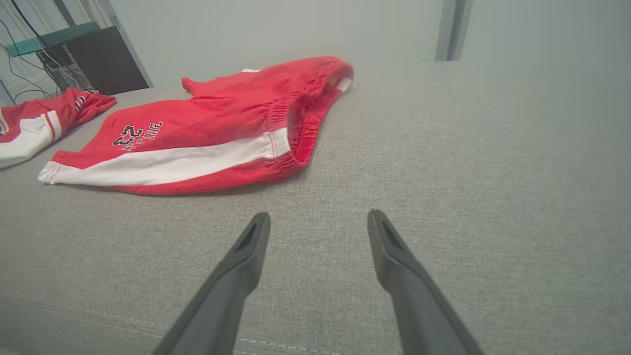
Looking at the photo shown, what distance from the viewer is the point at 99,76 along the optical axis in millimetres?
1071

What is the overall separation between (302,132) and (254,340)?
17.2cm

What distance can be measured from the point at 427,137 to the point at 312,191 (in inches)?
4.93

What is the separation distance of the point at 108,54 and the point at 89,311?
1.394 meters

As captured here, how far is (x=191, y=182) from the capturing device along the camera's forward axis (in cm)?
21.3

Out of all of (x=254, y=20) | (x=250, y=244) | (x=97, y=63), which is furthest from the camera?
(x=97, y=63)

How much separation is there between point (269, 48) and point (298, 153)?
24.13 inches

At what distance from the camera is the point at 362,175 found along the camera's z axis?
208 millimetres

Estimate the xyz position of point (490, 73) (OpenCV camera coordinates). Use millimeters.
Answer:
(245, -143, 333)

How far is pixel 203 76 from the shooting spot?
793 millimetres

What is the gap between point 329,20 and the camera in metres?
0.646

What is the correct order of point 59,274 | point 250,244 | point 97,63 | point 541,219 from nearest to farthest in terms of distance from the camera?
point 250,244 < point 541,219 < point 59,274 < point 97,63

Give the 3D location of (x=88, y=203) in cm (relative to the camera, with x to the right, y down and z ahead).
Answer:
(-22.8, 2.8, 23.7)

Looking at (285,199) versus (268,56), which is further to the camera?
(268,56)

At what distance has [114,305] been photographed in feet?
0.557

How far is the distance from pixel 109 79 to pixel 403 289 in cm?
152.6

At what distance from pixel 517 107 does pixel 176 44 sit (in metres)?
0.873

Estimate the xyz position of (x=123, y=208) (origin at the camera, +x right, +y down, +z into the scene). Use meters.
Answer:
(-0.179, 0.031, 0.224)

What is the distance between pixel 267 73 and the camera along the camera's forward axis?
37.0 centimetres

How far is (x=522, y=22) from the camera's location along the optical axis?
1.843 feet

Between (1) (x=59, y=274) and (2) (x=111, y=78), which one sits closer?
(1) (x=59, y=274)

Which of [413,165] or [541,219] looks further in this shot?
[413,165]

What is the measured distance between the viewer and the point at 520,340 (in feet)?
0.395
